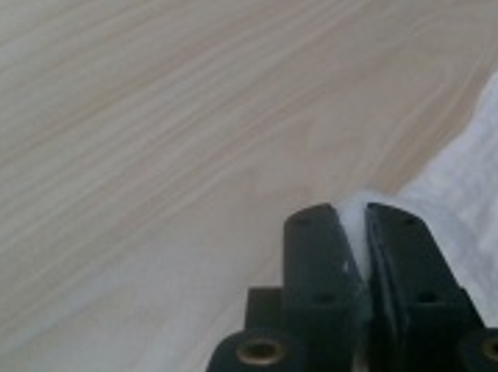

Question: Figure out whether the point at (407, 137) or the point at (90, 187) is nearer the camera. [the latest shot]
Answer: the point at (90, 187)

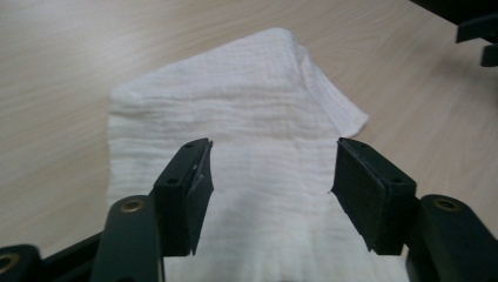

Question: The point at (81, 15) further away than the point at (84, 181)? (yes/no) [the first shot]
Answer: yes

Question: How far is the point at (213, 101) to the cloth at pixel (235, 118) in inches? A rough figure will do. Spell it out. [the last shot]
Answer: one inch

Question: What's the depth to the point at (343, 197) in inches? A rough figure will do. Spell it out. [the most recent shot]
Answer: four inches

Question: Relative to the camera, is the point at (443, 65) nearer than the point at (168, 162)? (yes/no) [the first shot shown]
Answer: no

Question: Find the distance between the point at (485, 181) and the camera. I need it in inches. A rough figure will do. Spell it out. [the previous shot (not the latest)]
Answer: ten inches

